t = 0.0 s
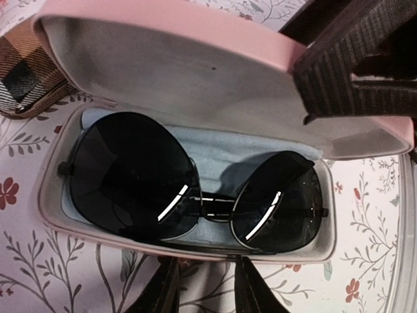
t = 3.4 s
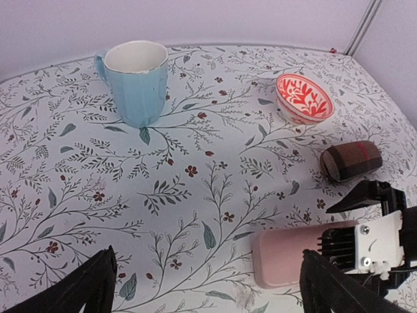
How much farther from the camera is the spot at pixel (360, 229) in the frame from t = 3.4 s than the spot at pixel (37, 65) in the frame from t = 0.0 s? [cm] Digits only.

5.2

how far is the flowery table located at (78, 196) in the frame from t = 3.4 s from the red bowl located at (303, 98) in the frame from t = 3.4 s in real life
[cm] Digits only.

41.5

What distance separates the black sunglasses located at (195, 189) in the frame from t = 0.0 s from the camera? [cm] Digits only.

9.6

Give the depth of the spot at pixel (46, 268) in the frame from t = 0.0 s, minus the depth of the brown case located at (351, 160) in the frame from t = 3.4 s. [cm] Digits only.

-22.7

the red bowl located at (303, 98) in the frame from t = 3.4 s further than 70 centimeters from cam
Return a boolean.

false

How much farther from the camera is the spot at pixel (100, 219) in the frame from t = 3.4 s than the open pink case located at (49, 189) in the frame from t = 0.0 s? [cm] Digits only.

15.0

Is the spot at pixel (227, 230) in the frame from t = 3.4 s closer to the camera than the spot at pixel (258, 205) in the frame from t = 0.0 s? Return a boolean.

false

